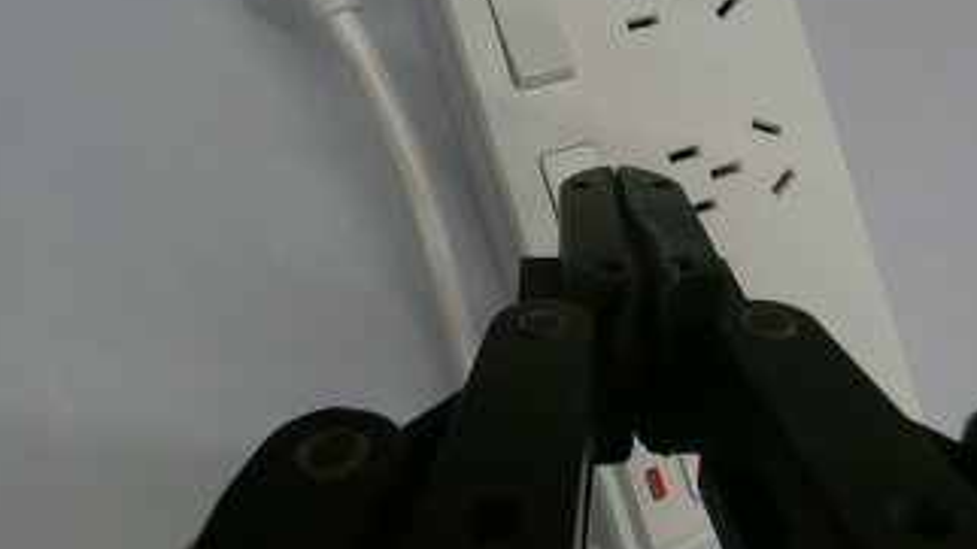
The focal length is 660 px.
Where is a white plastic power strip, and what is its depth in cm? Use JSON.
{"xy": [608, 13], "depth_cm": 14.5}
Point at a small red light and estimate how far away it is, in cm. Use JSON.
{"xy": [656, 489], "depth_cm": 13.7}
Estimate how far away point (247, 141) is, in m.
0.143
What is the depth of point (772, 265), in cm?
15.2
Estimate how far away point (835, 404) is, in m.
0.062
